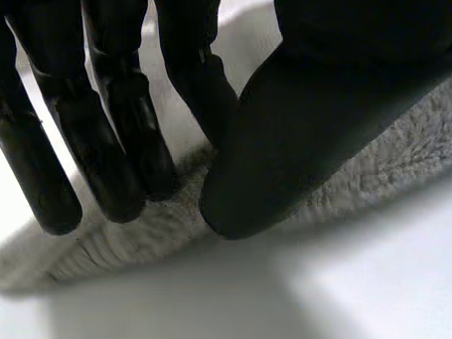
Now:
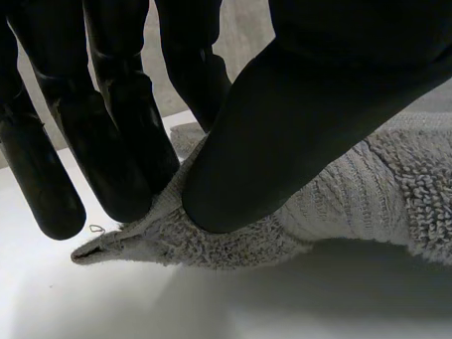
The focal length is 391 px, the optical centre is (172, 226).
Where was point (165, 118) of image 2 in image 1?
hidden
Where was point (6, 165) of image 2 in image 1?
out of view
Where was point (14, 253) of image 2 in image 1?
out of view
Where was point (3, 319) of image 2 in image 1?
out of view
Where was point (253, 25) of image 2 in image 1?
out of view
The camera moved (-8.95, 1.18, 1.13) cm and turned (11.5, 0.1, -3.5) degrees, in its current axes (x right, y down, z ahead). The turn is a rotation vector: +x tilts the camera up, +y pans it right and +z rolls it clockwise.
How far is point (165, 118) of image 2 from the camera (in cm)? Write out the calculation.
Match in image 1: hidden, so can't triangulate
Estimated depth ≈ 65.2 cm
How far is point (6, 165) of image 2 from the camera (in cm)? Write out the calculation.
Match in image 1: out of view, so can't triangulate
Estimated depth ≈ 62.8 cm
